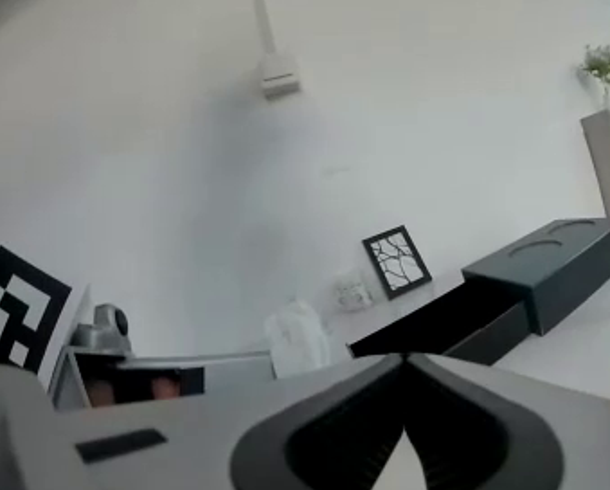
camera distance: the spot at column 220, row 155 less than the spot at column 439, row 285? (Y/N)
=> N
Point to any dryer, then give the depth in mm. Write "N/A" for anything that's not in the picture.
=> N/A
